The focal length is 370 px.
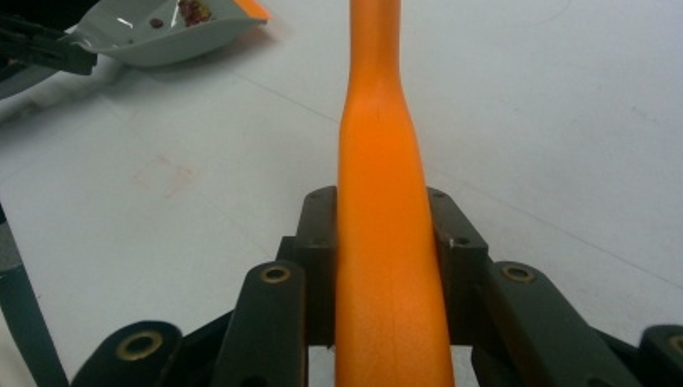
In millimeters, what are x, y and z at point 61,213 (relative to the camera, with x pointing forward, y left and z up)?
(252, 195, -14)

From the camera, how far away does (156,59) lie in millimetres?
328

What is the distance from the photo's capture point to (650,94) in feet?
0.63

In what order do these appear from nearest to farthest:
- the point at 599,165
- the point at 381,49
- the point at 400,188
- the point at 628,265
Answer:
the point at 400,188 < the point at 381,49 < the point at 628,265 < the point at 599,165

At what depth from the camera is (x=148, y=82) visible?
13.10 inches

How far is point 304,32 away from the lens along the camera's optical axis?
0.32 meters

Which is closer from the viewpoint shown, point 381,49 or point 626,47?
point 381,49

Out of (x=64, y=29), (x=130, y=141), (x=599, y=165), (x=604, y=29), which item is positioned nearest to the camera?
(x=599, y=165)

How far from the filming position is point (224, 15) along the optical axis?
339 mm

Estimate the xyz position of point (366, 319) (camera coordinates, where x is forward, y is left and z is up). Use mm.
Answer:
(71, -5, -24)

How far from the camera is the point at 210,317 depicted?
6.94 inches

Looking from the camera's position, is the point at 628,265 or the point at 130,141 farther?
the point at 130,141

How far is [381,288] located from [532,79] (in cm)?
20.2

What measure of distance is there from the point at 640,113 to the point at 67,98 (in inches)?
17.87

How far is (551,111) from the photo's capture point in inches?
7.96

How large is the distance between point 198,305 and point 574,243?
17.7cm

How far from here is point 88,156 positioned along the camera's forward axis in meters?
0.28

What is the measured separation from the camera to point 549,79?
217mm

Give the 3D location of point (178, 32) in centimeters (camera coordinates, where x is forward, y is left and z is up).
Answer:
(30.9, 13.8, 13.7)

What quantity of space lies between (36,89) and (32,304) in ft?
0.90

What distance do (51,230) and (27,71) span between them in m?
0.17

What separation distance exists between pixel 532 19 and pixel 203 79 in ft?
0.86

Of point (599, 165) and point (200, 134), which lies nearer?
point (599, 165)
